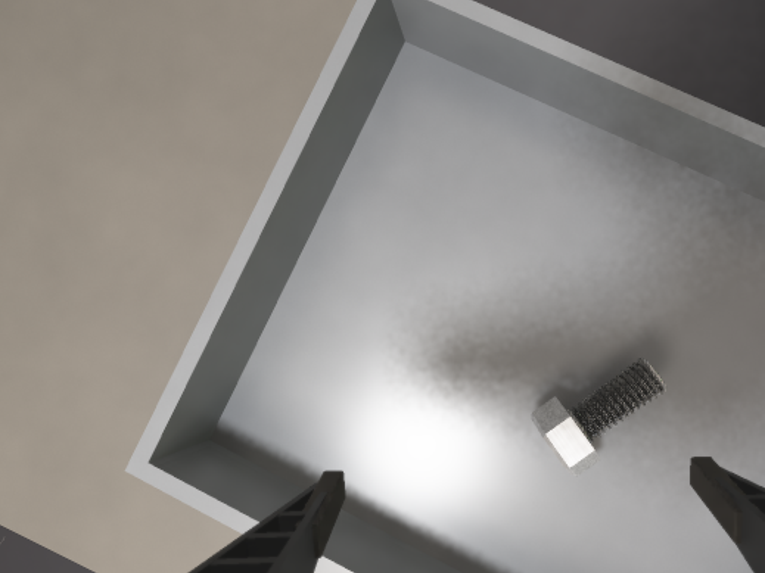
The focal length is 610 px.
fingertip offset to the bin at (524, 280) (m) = 0.014 to the right, then 0.036 up, then 0.141 forward
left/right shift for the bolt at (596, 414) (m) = 0.045 to the right
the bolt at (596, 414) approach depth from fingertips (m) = 0.104
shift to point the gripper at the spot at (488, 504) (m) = 0.003 to the left, then 0.072 down
